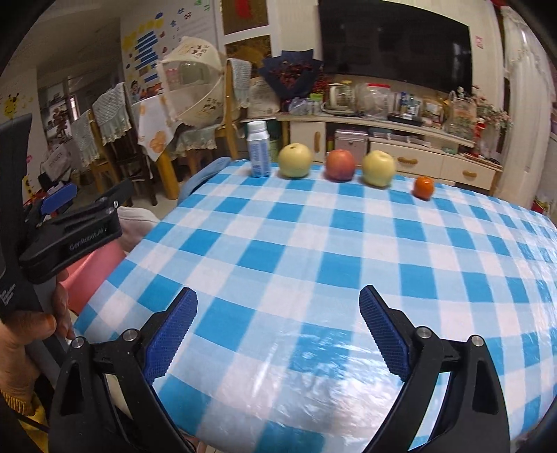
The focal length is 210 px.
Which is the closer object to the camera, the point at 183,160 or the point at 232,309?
the point at 232,309

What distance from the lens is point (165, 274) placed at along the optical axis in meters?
0.280

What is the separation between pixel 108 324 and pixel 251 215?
11.96 inches

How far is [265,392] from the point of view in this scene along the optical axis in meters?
0.157

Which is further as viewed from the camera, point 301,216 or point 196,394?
point 301,216

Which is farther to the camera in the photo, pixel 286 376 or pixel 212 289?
pixel 212 289

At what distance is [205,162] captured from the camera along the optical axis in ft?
6.048

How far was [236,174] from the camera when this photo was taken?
547 mm

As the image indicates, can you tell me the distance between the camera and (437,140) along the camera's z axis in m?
1.093

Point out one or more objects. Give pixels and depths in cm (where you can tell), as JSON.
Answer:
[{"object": "bin", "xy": [91, 272]}, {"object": "small orange", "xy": [423, 187], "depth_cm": 37.5}, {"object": "tablecloth", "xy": [313, 244], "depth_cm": 31.3}, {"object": "red apple", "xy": [340, 165], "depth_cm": 43.7}]

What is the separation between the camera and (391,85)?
3.802 feet

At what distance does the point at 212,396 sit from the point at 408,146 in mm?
1539

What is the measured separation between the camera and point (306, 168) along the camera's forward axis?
18.59 inches

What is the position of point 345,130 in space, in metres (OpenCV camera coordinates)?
(0.435, -0.663, 1.263)

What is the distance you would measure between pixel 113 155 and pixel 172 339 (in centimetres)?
179.0

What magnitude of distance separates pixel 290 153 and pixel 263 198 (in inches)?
5.01

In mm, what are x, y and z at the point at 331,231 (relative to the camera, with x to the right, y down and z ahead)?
(81, 1, 333)

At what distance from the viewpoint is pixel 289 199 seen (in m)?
0.416
